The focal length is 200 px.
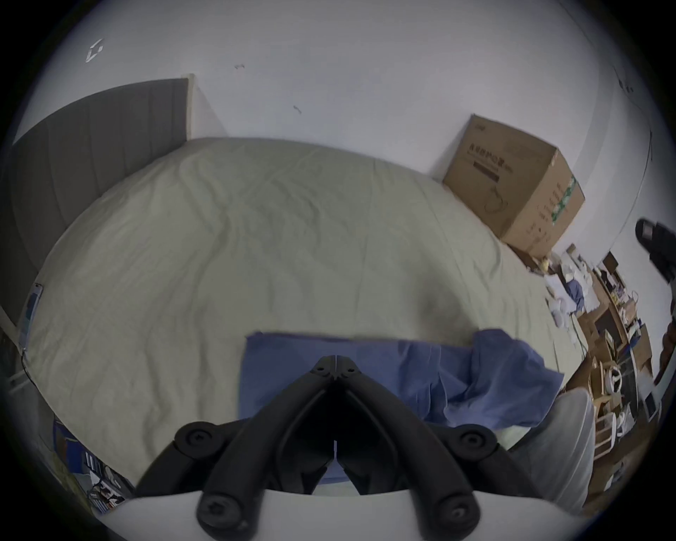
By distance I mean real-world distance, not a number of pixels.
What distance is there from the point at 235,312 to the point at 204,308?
40 millimetres

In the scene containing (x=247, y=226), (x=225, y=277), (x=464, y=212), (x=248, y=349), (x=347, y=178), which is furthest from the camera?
(x=464, y=212)

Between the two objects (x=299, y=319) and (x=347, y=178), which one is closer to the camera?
(x=299, y=319)

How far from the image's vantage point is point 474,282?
14.94 inches

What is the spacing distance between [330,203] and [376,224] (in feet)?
0.377

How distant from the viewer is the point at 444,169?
1.031 meters

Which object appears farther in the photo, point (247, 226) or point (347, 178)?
point (347, 178)

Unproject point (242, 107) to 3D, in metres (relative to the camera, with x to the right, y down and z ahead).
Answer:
(-0.480, -0.818, 0.704)

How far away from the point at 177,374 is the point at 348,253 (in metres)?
0.295

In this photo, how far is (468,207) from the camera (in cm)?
84.0

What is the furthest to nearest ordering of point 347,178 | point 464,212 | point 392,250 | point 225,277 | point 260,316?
point 464,212 > point 347,178 > point 392,250 > point 225,277 > point 260,316

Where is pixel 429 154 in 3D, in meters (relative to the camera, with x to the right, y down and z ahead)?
(0.528, -0.683, 0.961)

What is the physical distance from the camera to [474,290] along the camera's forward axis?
357 mm

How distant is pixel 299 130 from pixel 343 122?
230mm

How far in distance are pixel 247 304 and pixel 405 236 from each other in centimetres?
34.5

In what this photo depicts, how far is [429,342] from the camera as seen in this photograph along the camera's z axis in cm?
24.8

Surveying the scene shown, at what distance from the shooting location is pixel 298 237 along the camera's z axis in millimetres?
329

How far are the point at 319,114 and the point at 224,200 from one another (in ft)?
2.541

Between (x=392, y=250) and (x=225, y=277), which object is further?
(x=392, y=250)

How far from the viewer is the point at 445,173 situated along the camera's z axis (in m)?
1.047

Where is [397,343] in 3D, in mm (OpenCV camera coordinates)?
(71, 86, 223)

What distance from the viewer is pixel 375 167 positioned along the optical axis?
794 mm

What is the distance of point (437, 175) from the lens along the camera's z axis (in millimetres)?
1064
